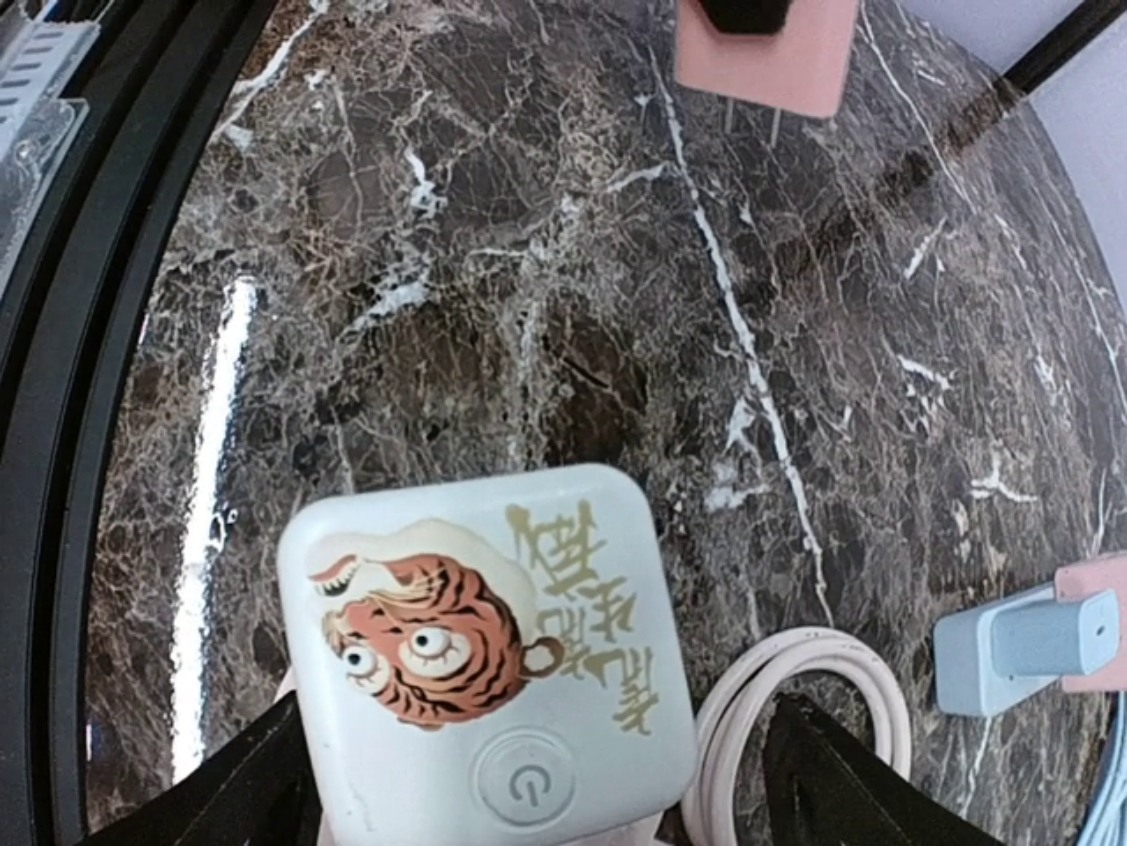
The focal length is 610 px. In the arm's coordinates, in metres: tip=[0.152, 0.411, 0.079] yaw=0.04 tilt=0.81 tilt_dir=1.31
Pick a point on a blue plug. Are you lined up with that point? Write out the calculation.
Blue plug: pixel (1004, 651)
Where the gripper would land if lowered vertically: (549, 731)
Error right in the image ≈ 0.194 m
Error up in the image ≈ -0.009 m (as if seen from straight overhead; perspective puts the point's pixel above the landing spot)
Image right, in the arm's axes = (cos(yaw), sin(yaw)) = (cos(0.04), sin(0.04)) = (0.999, 0.040)
Image up, in the arm's axes = (-sin(yaw), cos(yaw)) = (-0.040, 0.999)
Move = error right × image right + error up × image up = 0.194 × (0.999, 0.040) + (-0.009) × (-0.040, 0.999) = (0.194, -0.001) m
Target = tip + move = (0.152, 0.411) + (0.194, -0.001) = (0.346, 0.410) m
Length of the move = √(0.194² + (-0.001)²) = 0.194 m
Lined up (within 0.02 m)? 0.194 ≥ 0.02, so no
